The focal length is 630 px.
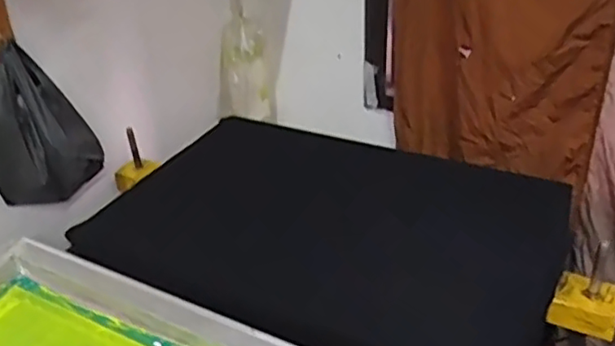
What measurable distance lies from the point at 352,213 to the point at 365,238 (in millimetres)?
45

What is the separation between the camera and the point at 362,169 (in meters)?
1.014

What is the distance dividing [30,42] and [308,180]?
1.564ft

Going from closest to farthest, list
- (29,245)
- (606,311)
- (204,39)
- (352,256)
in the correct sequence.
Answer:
1. (606,311)
2. (29,245)
3. (352,256)
4. (204,39)

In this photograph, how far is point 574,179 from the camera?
109.5 cm

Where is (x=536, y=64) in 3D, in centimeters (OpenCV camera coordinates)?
(36.5, -17.3, 100.7)

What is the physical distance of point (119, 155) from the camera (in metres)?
1.090

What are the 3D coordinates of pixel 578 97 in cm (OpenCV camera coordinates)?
(44.6, -12.5, 104.1)

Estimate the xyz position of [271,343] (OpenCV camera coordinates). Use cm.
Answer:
(-3.8, 18.2, 67.2)

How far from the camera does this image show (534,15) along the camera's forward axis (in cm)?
100.3

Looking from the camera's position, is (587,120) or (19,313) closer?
(19,313)

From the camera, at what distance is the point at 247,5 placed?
4.355 ft

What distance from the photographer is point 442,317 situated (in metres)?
0.974

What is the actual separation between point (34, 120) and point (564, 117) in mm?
846

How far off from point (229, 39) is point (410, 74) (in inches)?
15.63

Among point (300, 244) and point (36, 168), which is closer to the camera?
point (36, 168)

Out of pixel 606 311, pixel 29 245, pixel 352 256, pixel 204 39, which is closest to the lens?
pixel 606 311

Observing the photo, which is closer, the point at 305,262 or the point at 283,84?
the point at 305,262

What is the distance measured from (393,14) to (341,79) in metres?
0.200

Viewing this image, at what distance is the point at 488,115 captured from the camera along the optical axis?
1.141 meters

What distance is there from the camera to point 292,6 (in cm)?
131.6

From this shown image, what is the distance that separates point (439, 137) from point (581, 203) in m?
0.286

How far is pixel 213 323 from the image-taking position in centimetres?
69.2
